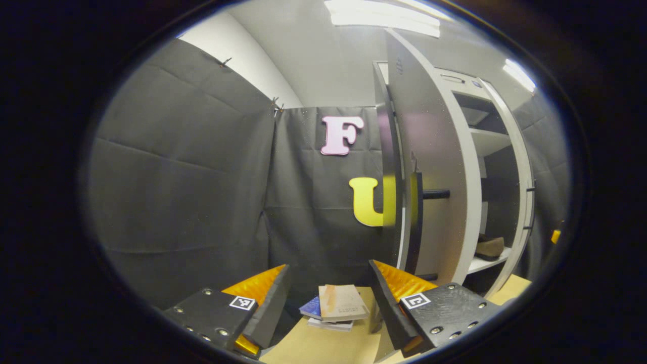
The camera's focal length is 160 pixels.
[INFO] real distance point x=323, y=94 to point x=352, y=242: 2.785 meters
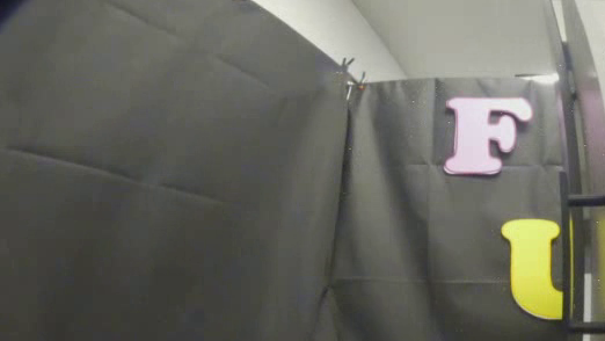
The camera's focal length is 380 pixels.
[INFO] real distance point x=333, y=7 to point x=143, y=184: 2.070 meters
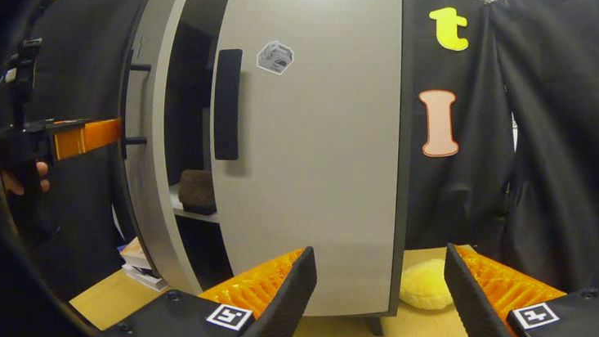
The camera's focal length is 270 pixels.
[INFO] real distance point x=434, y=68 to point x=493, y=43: 0.389 meters
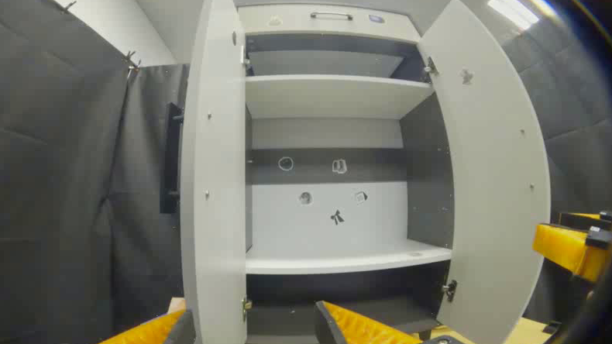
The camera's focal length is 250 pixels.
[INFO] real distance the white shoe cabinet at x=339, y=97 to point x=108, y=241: 1.115 meters
